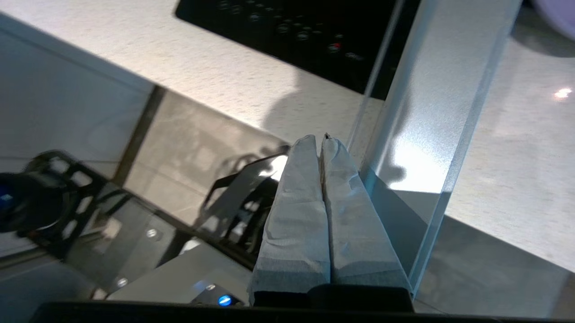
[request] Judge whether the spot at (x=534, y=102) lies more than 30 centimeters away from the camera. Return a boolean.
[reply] true
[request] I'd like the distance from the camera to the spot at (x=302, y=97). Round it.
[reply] 40 centimeters
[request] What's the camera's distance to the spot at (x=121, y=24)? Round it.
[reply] 42 centimeters
